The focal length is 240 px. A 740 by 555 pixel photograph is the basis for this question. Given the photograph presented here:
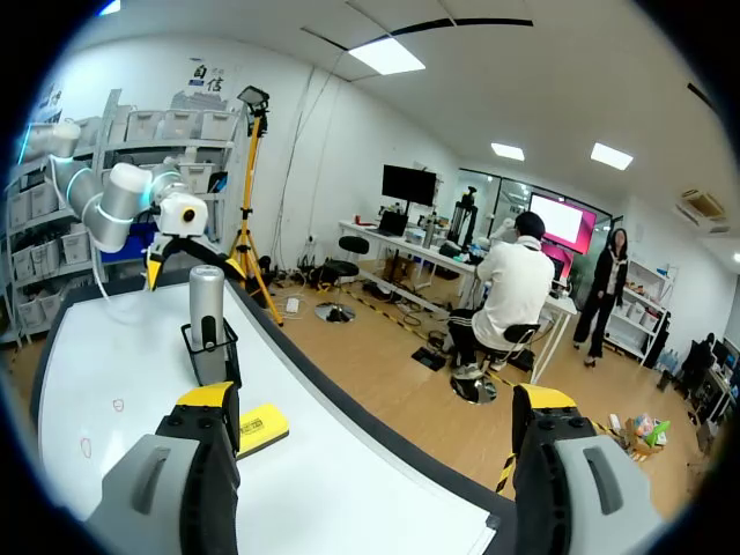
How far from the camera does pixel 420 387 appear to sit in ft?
4.970

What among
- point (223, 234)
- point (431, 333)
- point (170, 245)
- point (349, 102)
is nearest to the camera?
point (170, 245)

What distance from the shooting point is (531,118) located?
2.173 meters

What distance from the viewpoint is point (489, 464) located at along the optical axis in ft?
3.071

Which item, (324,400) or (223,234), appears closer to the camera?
(324,400)

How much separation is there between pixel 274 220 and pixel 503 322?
8.262ft

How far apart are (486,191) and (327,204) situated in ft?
13.401

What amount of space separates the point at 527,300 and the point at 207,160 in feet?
8.491

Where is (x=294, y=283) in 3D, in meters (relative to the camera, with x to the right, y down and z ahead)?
(-0.932, 0.012, 2.681)

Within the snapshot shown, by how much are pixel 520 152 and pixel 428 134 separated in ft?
6.028

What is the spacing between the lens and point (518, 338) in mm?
1180

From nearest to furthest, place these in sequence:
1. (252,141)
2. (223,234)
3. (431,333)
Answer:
(252,141) < (223,234) < (431,333)

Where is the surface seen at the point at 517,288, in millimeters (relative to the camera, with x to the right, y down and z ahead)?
(747, 30, 1136)

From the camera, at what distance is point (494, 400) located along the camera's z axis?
56.74 inches

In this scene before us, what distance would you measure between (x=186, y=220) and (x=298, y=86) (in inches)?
113.16

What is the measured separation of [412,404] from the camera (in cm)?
136.5

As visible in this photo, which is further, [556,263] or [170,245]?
[556,263]

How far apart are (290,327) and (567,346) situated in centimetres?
326.3

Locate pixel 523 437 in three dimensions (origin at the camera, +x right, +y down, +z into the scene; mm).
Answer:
(52, 55, 62)

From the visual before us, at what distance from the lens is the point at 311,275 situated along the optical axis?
2734mm

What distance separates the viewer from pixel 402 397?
1.414 metres

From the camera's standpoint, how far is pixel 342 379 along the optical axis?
4.833 feet
